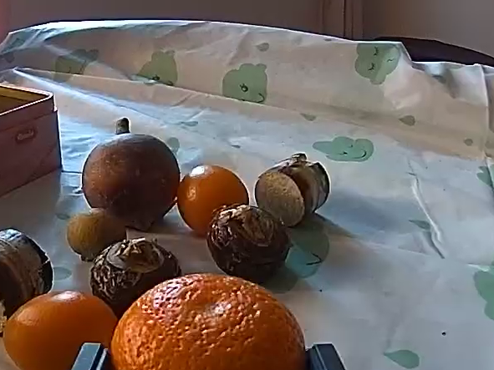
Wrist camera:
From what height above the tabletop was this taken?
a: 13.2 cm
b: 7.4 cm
a
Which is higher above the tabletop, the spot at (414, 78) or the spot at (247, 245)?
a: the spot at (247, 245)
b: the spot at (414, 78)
b
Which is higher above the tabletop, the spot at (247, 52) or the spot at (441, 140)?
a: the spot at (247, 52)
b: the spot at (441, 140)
a
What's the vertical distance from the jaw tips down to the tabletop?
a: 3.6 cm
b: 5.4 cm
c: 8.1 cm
a
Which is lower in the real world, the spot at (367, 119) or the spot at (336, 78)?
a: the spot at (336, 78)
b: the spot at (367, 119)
b
